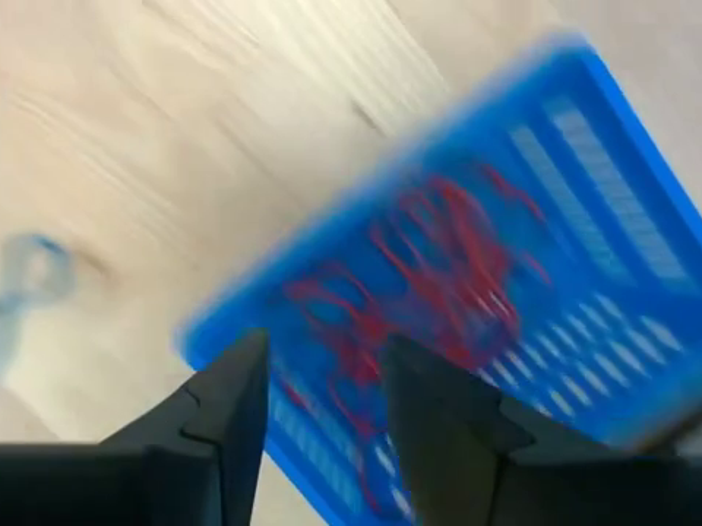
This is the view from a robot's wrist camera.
* **the blue basket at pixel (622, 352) target offset from the gripper tips (centimeters; use signs: + is left and up and forward):** -11.0, -3.3, 5.1
